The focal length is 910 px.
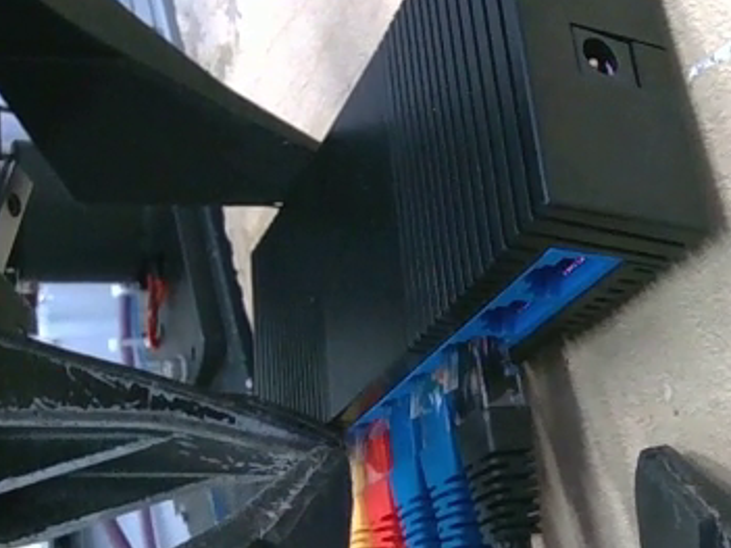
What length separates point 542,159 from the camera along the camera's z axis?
0.404 ft

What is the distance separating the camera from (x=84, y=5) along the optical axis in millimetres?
201

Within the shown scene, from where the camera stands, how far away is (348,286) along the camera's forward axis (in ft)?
0.606

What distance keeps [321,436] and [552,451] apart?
4.9 cm

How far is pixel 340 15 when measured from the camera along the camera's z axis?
0.273 metres

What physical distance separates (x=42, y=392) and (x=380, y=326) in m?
0.059

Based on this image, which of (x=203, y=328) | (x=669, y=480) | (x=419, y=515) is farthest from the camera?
(x=203, y=328)

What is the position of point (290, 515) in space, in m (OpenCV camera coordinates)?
(-0.009, 0.029, 0.108)

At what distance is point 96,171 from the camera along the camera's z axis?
236mm

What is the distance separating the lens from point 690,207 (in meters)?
0.128

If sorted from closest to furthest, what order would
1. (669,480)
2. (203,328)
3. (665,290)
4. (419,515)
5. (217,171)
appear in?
(669,480) < (665,290) < (419,515) < (217,171) < (203,328)

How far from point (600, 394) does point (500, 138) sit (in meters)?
0.054

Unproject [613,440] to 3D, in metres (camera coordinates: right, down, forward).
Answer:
(0.044, 0.030, 0.155)

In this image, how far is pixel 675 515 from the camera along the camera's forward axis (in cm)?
11.2

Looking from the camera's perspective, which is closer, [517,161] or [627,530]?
[517,161]

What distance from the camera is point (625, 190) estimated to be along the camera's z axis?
12.5cm

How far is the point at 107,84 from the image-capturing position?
0.209m

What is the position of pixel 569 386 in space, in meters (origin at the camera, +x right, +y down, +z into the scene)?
(0.039, 0.021, 0.167)

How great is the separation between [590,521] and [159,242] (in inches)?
12.08

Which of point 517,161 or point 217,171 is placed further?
point 217,171

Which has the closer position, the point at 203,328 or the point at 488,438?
the point at 488,438

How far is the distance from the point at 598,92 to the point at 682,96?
1.6 centimetres
